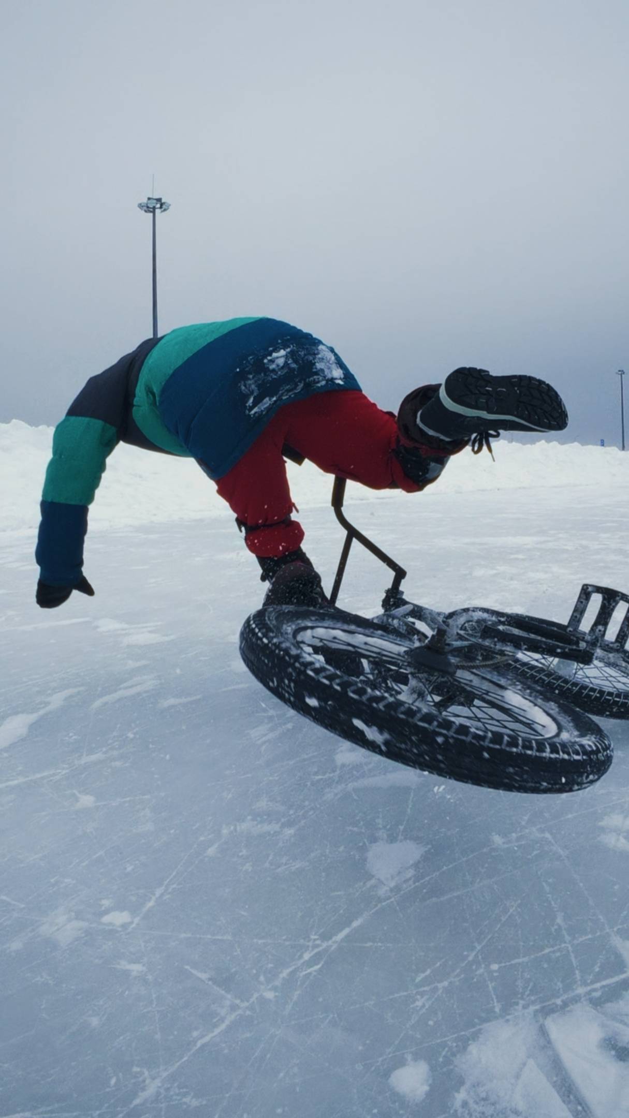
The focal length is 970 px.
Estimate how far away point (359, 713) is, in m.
1.547
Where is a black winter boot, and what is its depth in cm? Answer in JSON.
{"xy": [492, 406], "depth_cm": 193.0}
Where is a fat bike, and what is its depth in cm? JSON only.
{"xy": [451, 680], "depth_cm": 189.2}
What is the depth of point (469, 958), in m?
1.509
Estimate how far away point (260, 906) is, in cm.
161.5
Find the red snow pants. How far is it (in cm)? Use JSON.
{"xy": [325, 445], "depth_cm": 241.9}
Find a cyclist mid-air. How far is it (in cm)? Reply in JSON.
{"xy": [260, 429], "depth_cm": 221.0}
